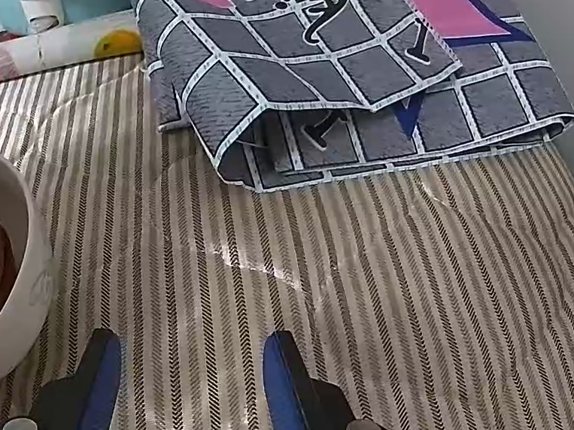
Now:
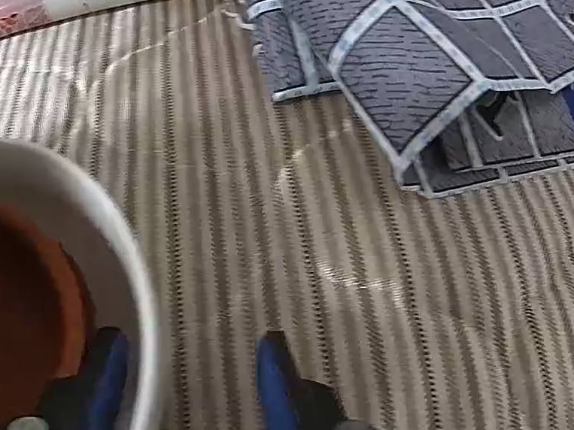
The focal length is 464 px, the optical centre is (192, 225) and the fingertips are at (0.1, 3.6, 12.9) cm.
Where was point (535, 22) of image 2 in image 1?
[370, 59]
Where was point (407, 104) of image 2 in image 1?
[217, 124]
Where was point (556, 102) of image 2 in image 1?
[388, 119]
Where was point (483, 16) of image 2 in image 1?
[318, 59]
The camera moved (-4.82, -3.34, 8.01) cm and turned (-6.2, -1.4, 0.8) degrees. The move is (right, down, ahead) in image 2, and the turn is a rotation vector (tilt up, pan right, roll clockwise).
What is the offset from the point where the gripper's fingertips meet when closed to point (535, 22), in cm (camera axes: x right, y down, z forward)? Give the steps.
Same point in image 1: (370, 59)
Lens distortion: too large to triangulate
Depth ≈ 15.6 cm
Right of the camera ≈ 15.9 cm
Down from the camera ≈ -9.4 cm
From the fingertips = (right, down, depth) - fingertips = (15.9, -9.4, 15.6) - (0.1, 3.6, 12.9) = (15.8, -13.0, 2.7) cm
If I closed now, would that point be between the fingertips? no
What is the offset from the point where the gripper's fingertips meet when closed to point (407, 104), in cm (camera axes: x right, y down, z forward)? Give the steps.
Same point in image 1: (217, 124)
Lens distortion: too large to triangulate
Depth ≈ 12.4 cm
Right of the camera ≈ 6.4 cm
Down from the camera ≈ -3.6 cm
From the fingertips = (right, down, depth) - fingertips = (6.4, -3.6, 12.4) - (0.1, 3.6, 12.9) = (6.3, -7.2, -0.5) cm
If I closed now, would that point be between the fingertips? no
